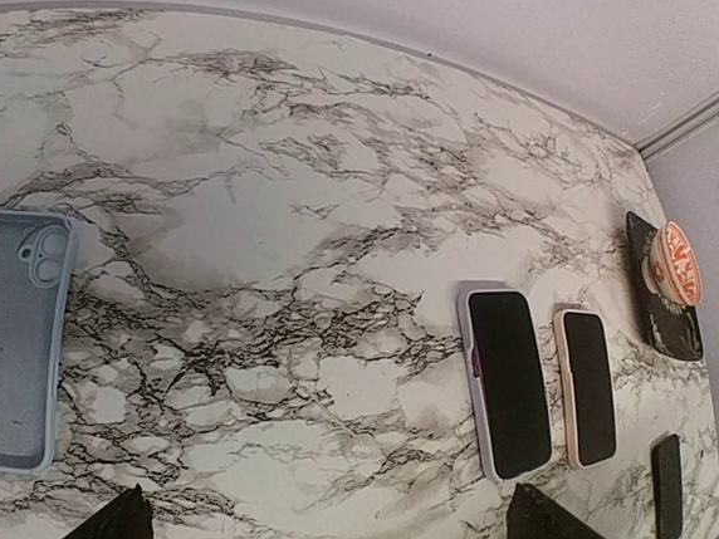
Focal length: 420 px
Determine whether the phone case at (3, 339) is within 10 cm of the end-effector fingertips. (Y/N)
N
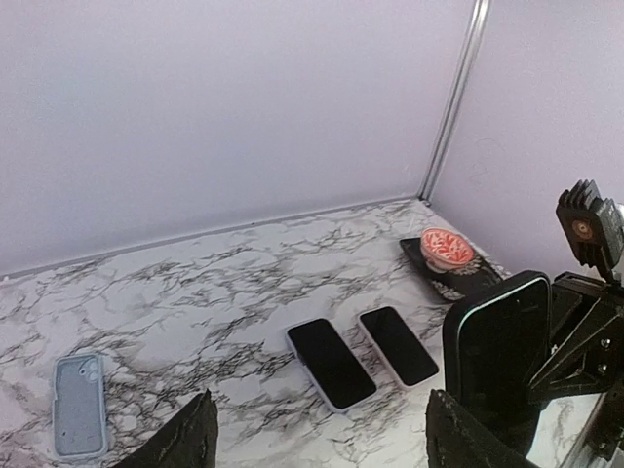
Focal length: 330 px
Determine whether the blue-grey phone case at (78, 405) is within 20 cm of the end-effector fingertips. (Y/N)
N
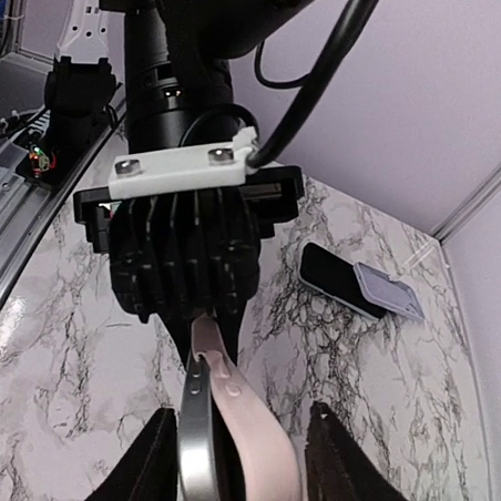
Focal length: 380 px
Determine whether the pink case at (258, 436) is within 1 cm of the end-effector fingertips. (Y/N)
N
